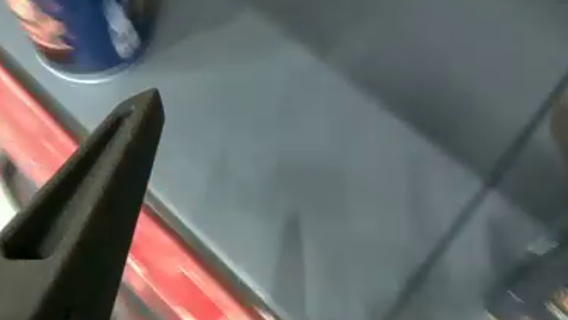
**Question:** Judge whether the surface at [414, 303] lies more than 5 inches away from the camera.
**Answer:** yes

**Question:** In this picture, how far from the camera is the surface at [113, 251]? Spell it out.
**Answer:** four inches

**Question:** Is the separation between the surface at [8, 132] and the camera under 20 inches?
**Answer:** yes

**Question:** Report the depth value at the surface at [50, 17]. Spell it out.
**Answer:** ten inches

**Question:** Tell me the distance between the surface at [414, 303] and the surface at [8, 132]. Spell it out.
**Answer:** eleven inches

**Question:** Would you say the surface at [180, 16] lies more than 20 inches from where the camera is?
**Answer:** no

